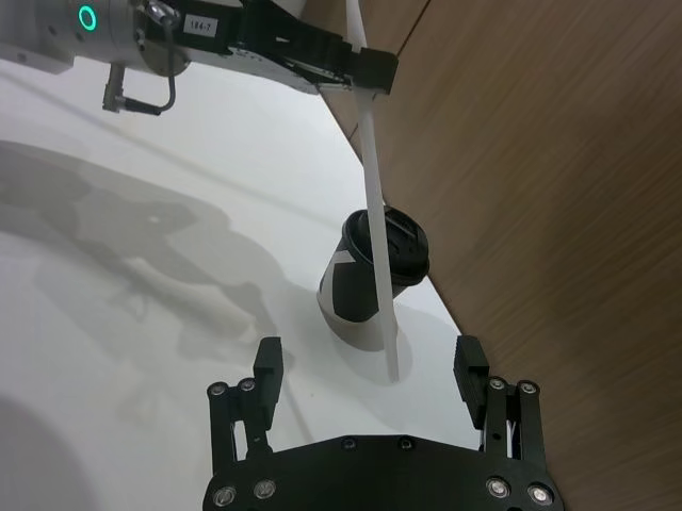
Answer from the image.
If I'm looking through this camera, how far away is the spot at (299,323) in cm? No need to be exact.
about 40 centimetres
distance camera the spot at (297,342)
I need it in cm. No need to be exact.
about 39 centimetres
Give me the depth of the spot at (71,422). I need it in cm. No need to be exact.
about 26 centimetres
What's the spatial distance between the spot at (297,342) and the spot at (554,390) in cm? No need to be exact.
about 26 centimetres
